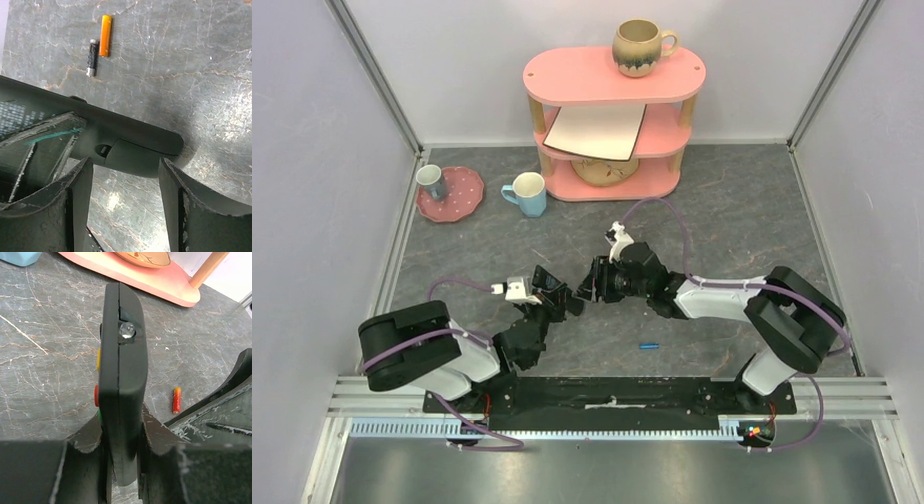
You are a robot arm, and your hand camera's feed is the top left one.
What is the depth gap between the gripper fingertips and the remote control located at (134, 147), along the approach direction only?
Estimated 2 centimeters.

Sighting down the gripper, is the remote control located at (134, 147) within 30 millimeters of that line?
Yes

